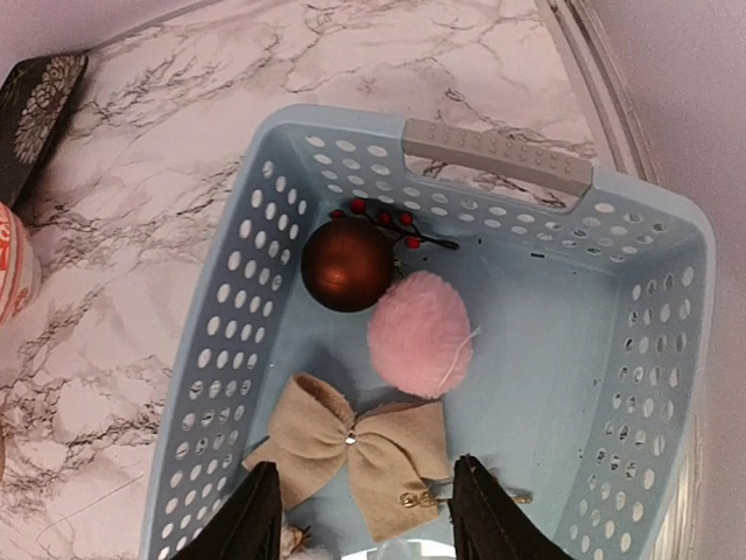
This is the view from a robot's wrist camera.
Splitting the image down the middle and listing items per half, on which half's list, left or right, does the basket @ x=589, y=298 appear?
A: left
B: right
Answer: B
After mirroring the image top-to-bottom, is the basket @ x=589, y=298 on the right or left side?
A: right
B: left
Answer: A
